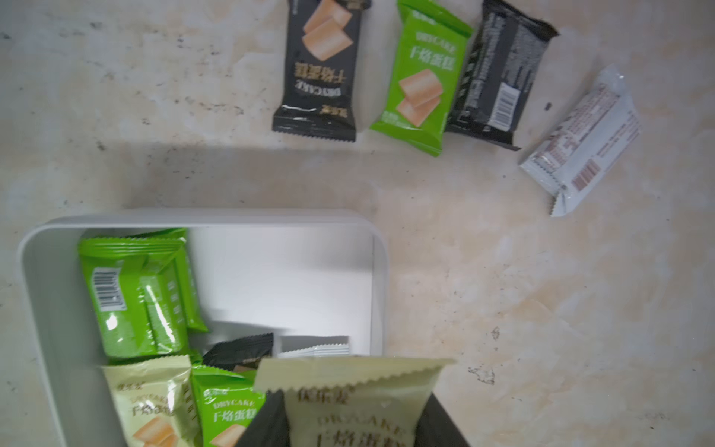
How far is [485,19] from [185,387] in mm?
296

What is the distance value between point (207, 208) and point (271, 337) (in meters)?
0.10

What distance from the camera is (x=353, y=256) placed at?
0.620 ft

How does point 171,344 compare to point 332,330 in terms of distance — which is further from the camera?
point 332,330

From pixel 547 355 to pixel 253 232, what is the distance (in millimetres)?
270

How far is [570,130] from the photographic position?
175mm

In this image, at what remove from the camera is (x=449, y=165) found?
18.4 centimetres

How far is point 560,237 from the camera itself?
20.3 cm

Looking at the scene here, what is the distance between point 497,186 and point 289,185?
6.09 inches

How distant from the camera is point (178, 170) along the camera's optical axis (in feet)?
0.56

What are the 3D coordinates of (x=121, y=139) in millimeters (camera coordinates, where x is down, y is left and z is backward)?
(-57, 150, -163)

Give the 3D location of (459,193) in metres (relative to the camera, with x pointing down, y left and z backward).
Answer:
(-0.027, -0.081, -0.189)

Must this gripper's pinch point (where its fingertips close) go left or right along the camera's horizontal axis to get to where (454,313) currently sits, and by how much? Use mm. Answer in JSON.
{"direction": "right", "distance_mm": 84}

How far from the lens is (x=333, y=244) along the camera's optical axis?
0.19 m

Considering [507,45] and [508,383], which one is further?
[508,383]

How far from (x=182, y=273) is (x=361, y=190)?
0.13m

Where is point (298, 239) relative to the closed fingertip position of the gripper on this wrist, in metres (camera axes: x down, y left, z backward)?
(-0.046, 0.040, -0.087)

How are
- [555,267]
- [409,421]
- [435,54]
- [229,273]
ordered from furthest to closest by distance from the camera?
1. [555,267]
2. [229,273]
3. [435,54]
4. [409,421]

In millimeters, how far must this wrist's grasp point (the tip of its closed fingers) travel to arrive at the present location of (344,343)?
111

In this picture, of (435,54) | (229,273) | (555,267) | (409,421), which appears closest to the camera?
(409,421)

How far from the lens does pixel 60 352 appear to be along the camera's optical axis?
132 millimetres

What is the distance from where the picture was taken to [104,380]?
15.5 centimetres

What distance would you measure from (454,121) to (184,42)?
178 mm

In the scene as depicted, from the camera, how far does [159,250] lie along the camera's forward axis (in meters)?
0.16

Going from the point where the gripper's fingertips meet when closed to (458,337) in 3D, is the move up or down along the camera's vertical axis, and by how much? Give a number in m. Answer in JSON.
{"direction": "down", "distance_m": 0.032}

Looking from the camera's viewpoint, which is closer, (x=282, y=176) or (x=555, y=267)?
(x=282, y=176)

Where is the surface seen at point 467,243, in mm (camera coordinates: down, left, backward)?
(8, -90, -197)
